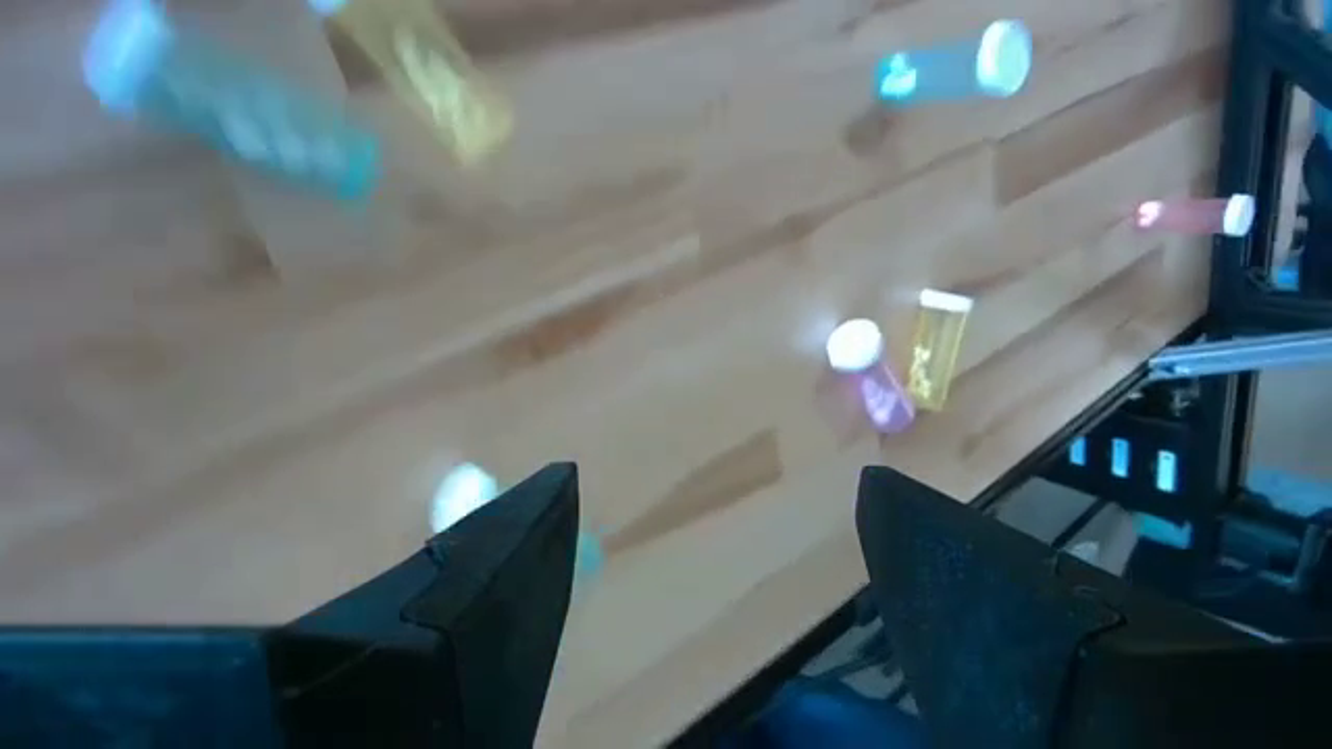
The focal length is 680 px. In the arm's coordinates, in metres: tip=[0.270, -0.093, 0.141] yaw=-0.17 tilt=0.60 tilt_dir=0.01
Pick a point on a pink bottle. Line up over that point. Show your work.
Pink bottle: at (858, 340)
Spot straight below the gripper: (452, 345)
Offset right in the image ≈ 0.194 m
Offset up in the image ≈ -0.016 m
Image right, in the arm's axes = (cos(yaw), sin(yaw)) = (cos(-0.17), sin(-0.17)) = (0.986, -0.169)
Image up, in the arm's axes = (-sin(yaw), cos(yaw)) = (0.169, 0.986)
Move = offset right × image right + offset up × image up = 0.194 × (0.986, -0.169) + (-0.016) × (0.169, 0.986) = (0.189, -0.049) m
Target = tip + move = (0.270, -0.093) + (0.189, -0.049) = (0.459, -0.142) m
Distance to move = √(0.189² + (-0.049)²) = 0.195 m
Lined up before moving (within 0.02 m)? 0.195 ≥ 0.02, so no
